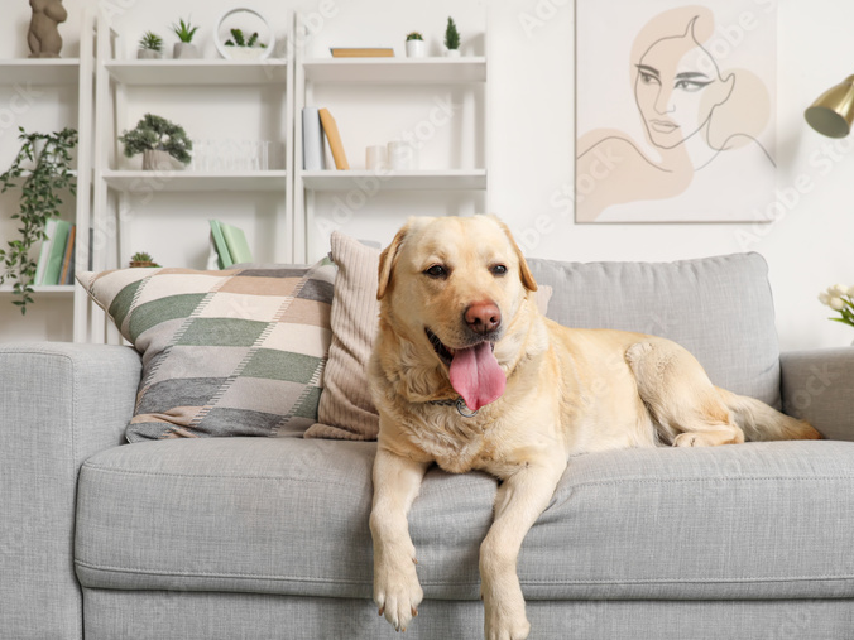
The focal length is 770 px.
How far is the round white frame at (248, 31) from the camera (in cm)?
341.4
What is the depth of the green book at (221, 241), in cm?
337.3
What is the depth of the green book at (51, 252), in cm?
345.7
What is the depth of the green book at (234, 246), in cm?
345.7
